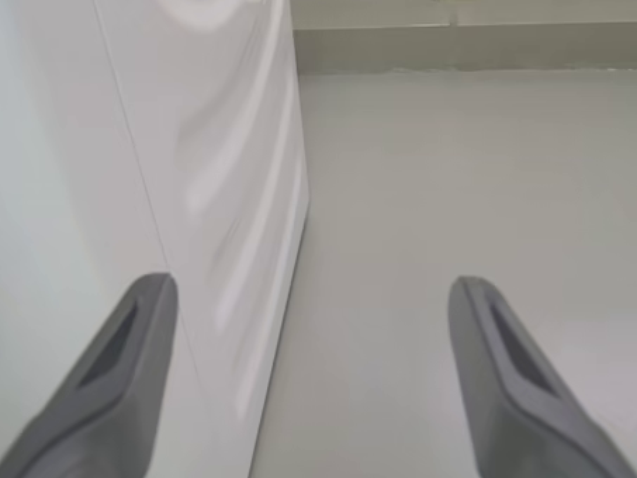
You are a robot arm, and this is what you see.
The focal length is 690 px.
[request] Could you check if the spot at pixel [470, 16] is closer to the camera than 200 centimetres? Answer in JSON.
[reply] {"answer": true}
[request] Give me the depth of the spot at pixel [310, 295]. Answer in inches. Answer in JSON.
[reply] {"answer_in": 27.0}
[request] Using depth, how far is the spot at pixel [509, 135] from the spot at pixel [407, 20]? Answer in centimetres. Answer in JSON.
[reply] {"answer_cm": 25.7}
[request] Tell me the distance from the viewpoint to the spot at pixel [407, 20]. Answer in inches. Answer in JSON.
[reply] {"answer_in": 40.1}
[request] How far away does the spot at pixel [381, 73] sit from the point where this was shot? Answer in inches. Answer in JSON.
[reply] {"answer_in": 41.2}
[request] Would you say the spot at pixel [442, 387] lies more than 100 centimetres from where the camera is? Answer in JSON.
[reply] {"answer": false}
